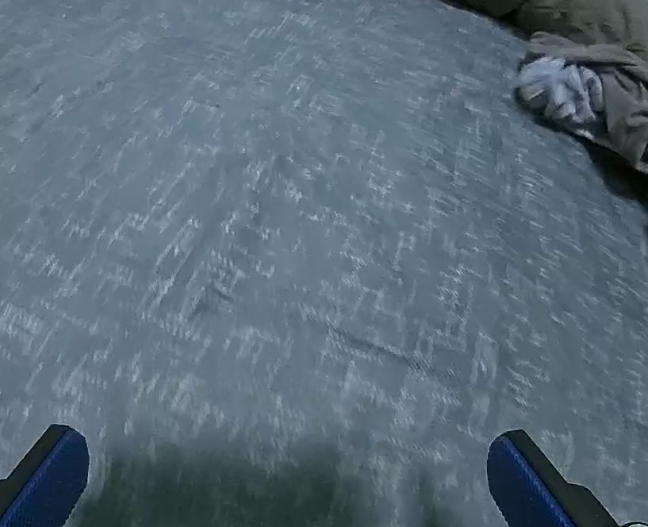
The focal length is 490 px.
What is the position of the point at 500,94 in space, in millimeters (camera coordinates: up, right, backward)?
(125, 132, -339)

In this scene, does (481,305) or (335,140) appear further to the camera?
(335,140)

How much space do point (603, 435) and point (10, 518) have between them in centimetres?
23.4

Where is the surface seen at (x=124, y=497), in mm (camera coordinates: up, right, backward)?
(-72, -61, -132)

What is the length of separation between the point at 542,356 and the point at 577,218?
117mm

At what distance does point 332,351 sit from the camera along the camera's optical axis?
0.600ft

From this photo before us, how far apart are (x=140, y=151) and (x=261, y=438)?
0.137m

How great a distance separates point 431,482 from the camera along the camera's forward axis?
165mm

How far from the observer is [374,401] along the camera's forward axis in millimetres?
177

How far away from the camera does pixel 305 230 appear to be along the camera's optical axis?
0.694 ft

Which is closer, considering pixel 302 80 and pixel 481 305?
pixel 481 305

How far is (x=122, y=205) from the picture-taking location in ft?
0.629

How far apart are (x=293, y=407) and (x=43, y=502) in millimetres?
98

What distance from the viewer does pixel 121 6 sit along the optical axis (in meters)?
0.277

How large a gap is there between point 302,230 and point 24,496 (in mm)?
157

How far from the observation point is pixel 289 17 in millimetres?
316

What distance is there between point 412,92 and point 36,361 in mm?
260

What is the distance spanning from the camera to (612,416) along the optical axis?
0.682ft

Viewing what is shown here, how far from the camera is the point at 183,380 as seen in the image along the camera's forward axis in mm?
160

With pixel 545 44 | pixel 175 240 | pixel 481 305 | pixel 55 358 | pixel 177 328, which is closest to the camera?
pixel 55 358

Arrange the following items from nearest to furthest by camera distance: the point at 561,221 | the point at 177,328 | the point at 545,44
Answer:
the point at 177,328 → the point at 561,221 → the point at 545,44

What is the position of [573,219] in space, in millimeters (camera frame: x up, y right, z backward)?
(29, 156, -283)

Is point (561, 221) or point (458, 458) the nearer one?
point (458, 458)
